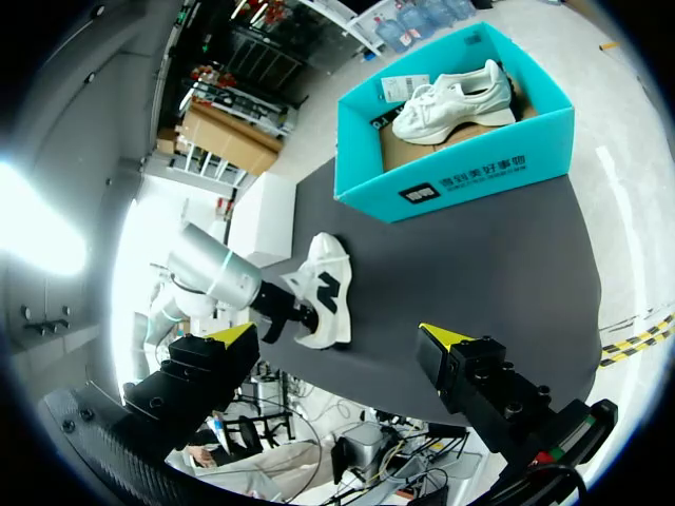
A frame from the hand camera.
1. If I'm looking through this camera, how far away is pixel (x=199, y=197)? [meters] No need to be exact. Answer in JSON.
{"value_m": 4.3}
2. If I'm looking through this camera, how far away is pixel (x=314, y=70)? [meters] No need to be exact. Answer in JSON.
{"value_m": 3.3}
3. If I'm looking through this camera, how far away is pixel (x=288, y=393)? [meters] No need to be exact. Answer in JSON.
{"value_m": 1.9}
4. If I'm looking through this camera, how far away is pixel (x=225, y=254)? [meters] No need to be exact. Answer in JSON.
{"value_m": 0.4}
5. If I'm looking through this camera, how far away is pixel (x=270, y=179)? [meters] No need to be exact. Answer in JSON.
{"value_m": 0.8}
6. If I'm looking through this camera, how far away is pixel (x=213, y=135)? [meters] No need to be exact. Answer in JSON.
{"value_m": 2.8}
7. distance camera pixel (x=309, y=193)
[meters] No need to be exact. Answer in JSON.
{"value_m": 0.8}
